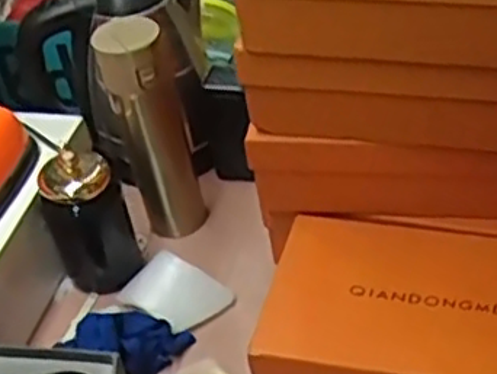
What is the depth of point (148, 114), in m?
0.82
